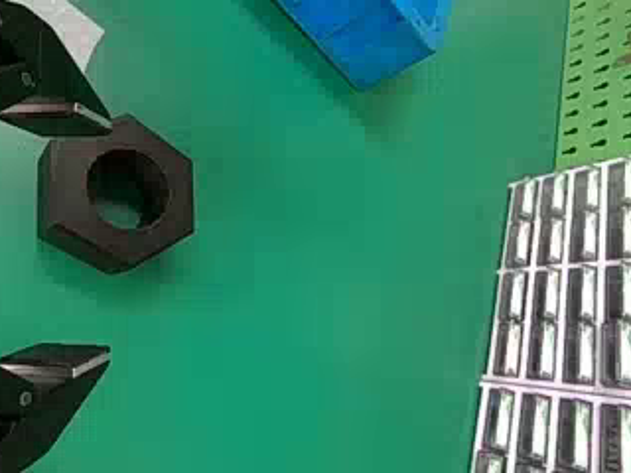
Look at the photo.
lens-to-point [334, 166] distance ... 449mm
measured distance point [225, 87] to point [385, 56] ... 168mm
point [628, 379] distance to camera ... 464mm
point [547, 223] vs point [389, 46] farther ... point [547, 223]
